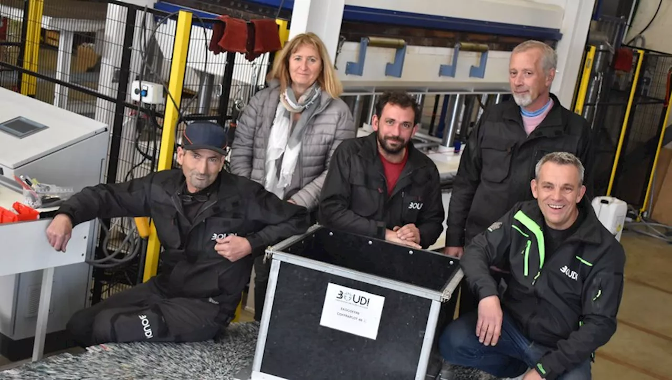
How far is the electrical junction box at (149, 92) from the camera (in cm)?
368.0
